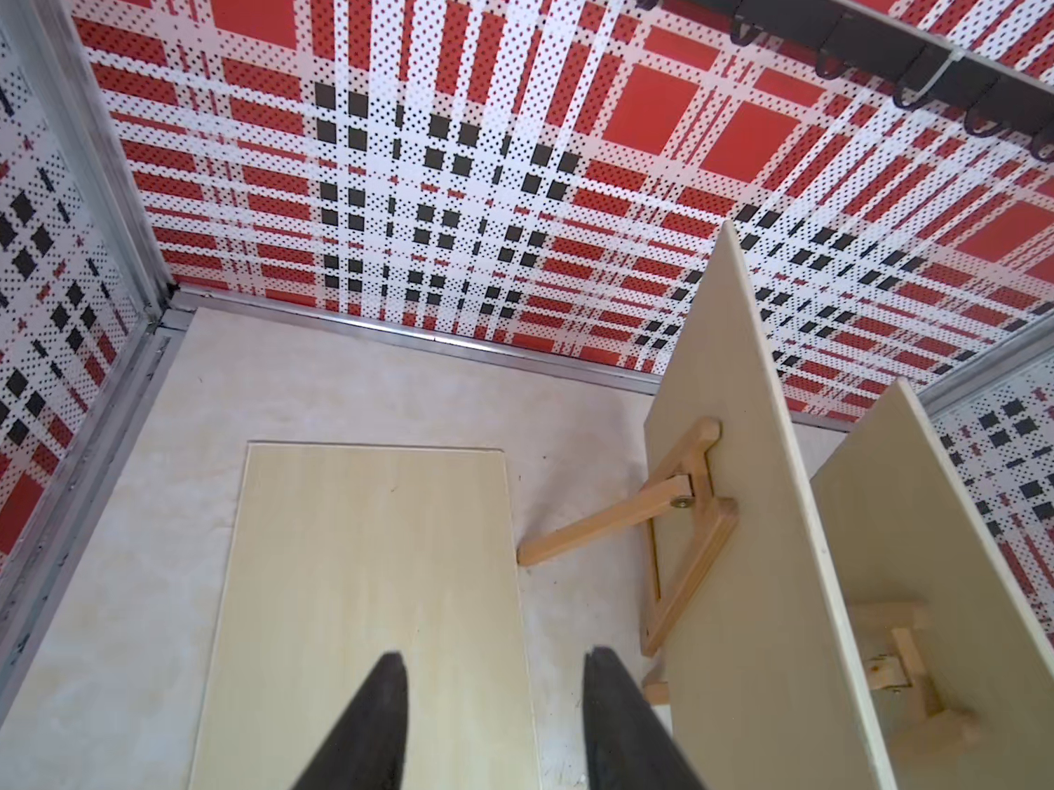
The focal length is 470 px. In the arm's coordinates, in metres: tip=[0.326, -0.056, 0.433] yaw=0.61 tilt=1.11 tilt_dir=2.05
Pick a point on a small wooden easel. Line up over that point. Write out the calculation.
Small wooden easel: at (679, 488)
Going straight down, the gripper lands at: (371, 753)
Gap right in the picture ≈ 0.210 m
Gap up in the picture ≈ 0.163 m
Picture right, in the arm's axes = (cos(yaw), sin(yaw)) = (cos(0.61), sin(0.61)) = (0.820, 0.573)
Picture up, in the arm's axes = (-sin(yaw), cos(yaw)) = (-0.573, 0.820)
Move = gap right · picture right + gap up · picture up = 0.210 · (0.820, 0.573) + 0.163 · (-0.573, 0.820) = (0.079, 0.254) m
Target = tip + move = (0.326, -0.056) + (0.079, 0.254) = (0.405, 0.198) m
Length of the move = √(0.079² + 0.254²) = 0.266 m
Lined up before the move (within 0.02 m)? 0.266 ≥ 0.02, so no
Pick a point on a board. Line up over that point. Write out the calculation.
Board: at (371, 555)
Going straight down, the gripper lands at: (371, 753)
Gap right in the picture ≈ -0.025 m
Gap up in the picture ≈ 0.164 m
Picture right, in the arm's axes = (cos(yaw), sin(yaw)) = (cos(0.61), sin(0.61)) = (0.820, 0.573)
Picture up, in the arm's axes = (-sin(yaw), cos(yaw)) = (-0.573, 0.820)
Move = gap right · picture right + gap up · picture up = -0.025 · (0.820, 0.573) + 0.164 · (-0.573, 0.820) = (-0.114, 0.120) m
Target = tip + move = (0.326, -0.056) + (-0.114, 0.120) = (0.212, 0.064) m
Length of the move = √((-0.114)² + 0.120²) = 0.166 m
Lined up before the move (within 0.02 m)? 0.166 ≥ 0.02, so no
